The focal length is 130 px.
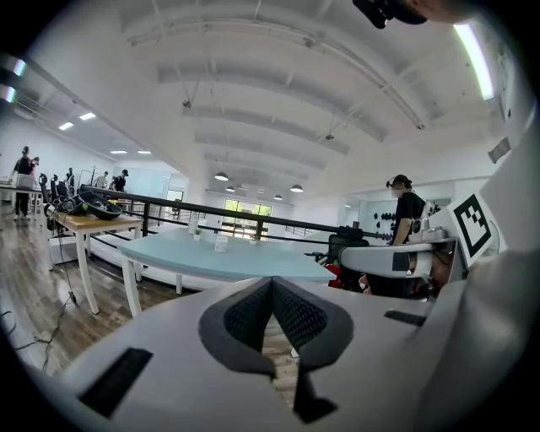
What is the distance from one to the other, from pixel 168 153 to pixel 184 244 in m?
3.88

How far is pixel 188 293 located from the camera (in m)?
1.27

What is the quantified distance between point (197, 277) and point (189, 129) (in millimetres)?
5158

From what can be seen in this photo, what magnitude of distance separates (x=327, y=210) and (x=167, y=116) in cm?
633.7

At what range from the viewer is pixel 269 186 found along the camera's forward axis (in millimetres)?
6642

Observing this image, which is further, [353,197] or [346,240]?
[353,197]

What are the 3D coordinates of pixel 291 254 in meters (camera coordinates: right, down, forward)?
(0.171, 0.308, 1.009)

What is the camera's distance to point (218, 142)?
14.311 ft

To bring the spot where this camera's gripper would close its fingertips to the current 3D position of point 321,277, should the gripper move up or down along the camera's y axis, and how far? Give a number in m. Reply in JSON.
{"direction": "down", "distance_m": 0.275}

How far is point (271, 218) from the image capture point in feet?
4.86

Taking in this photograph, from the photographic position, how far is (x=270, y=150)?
4.74 m

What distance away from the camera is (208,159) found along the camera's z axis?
5.34 meters

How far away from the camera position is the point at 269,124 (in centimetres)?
334.7

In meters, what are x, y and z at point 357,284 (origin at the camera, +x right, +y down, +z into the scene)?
(0.997, 0.784, 1.202)

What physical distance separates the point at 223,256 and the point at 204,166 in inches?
245.98

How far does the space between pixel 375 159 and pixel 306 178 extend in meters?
3.34

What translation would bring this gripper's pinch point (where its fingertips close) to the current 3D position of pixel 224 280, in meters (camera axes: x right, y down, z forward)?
(-0.213, 0.233, 0.411)

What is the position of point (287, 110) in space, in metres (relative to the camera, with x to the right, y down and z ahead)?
(0.437, -2.792, 2.753)

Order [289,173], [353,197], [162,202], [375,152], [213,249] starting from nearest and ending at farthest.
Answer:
[213,249]
[162,202]
[375,152]
[353,197]
[289,173]

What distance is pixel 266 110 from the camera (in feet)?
9.52

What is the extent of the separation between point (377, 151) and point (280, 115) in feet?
10.28

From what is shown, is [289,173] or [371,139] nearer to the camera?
[371,139]

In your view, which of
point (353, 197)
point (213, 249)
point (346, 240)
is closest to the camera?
point (213, 249)

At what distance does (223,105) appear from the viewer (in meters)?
2.75

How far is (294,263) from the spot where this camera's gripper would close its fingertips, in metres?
0.74

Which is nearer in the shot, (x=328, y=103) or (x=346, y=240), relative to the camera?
(x=346, y=240)

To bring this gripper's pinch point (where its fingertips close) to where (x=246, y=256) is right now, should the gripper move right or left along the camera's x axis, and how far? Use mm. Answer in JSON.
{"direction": "left", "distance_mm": 158}
